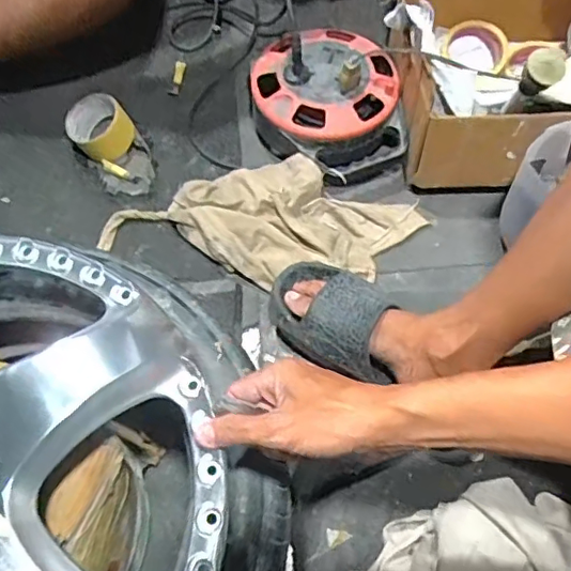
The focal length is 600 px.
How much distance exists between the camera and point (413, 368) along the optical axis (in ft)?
2.088

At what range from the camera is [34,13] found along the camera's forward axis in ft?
2.505

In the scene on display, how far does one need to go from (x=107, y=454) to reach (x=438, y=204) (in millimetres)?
564

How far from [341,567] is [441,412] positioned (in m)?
0.321

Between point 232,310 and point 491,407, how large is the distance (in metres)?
0.438

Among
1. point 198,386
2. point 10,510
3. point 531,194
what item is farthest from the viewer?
point 531,194

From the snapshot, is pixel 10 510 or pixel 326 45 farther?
pixel 326 45

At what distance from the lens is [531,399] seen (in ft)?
1.187

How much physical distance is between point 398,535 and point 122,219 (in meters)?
0.519

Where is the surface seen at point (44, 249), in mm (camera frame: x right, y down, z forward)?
(-206, -31, 513)

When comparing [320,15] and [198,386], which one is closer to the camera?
[198,386]

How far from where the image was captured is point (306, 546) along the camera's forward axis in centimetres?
64.0

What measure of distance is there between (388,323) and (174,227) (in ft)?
1.093

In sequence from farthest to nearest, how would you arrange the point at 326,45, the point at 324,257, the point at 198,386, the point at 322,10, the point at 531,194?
the point at 322,10, the point at 326,45, the point at 324,257, the point at 531,194, the point at 198,386

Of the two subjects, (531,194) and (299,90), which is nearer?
(531,194)

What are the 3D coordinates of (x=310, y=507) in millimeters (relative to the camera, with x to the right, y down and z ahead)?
(27, 240, 649)

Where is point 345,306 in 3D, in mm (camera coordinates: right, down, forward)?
(67, 23, 664)

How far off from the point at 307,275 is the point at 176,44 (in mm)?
514

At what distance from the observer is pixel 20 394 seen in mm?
423

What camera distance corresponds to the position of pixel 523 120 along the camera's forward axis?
73.3 cm

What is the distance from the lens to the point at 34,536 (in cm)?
38.6

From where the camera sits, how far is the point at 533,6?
2.923 ft

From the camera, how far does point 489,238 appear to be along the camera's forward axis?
81.9 cm
